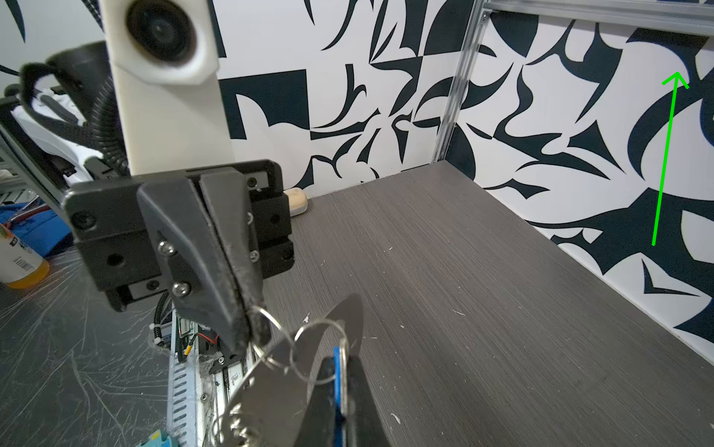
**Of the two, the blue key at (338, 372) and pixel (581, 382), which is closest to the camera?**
blue key at (338, 372)

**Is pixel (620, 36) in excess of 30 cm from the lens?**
yes

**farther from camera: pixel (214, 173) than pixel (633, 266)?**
no

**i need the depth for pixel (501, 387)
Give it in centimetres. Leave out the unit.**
39.6

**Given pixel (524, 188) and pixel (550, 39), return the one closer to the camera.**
pixel (550, 39)

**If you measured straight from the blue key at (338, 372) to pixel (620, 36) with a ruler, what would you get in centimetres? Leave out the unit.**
72.7

